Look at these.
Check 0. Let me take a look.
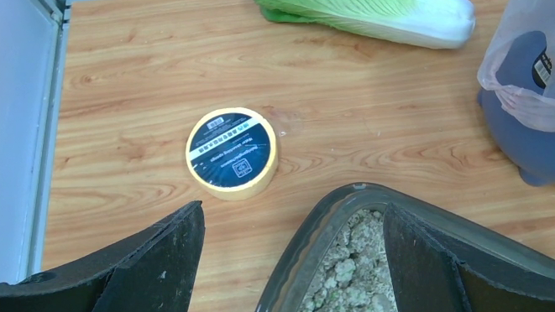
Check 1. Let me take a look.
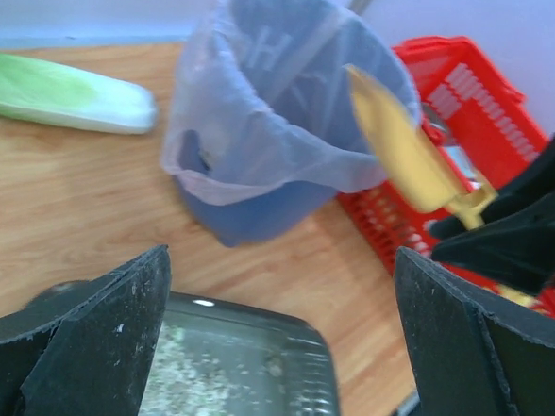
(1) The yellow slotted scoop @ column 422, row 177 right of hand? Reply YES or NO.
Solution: YES.
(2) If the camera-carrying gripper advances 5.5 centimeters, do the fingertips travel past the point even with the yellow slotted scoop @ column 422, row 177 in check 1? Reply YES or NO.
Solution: NO.
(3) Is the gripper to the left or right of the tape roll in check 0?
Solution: Right.
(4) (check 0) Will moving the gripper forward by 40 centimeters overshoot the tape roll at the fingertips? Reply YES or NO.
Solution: YES.
